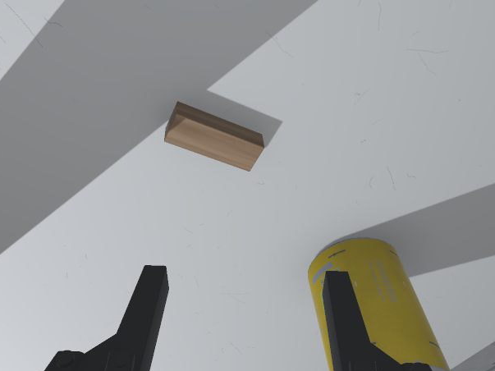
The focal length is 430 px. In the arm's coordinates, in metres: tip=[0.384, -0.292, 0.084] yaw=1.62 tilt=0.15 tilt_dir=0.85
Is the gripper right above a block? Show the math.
Block: at (213, 137)
Where the gripper would land: (228, 104)
Error right in the image ≈ -0.010 m
Error up in the image ≈ -0.012 m
Image right, in the arm's axes = (cos(yaw), sin(yaw)) = (cos(1.62), sin(1.62)) = (-0.049, 0.999)
Image up, in the arm's axes = (-sin(yaw), cos(yaw)) = (-0.999, -0.049)
Move = error right × image right + error up × image up = -0.010 × (-0.049, 0.999) + (-0.012) × (-0.999, -0.049) = (0.012, -0.009) m
Target = tip + move = (0.384, -0.292) + (0.012, -0.009) = (0.396, -0.301) m
Distance to move = √(0.012² + (-0.009)²) = 0.015 m
Lined up (within 0.02 m)? 0.015 < 0.02, so yes
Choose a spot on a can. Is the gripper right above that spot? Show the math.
Can: at (380, 304)
Where the gripper would land: (228, 104)
Error right in the image ≈ 0.095 m
Error up in the image ≈ -0.113 m
Image right, in the arm's axes = (cos(yaw), sin(yaw)) = (cos(1.62), sin(1.62)) = (-0.049, 0.999)
Image up, in the arm's axes = (-sin(yaw), cos(yaw)) = (-0.999, -0.049)
Move = error right × image right + error up × image up = 0.095 × (-0.049, 0.999) + (-0.113) × (-0.999, -0.049) = (0.108, 0.100) m
Target = tip + move = (0.384, -0.292) + (0.108, 0.100) = (0.492, -0.192) m
Distance to move = √(0.108² + 0.100²) = 0.147 m
Lined up (within 0.02 m)? 0.147 ≥ 0.02, so no
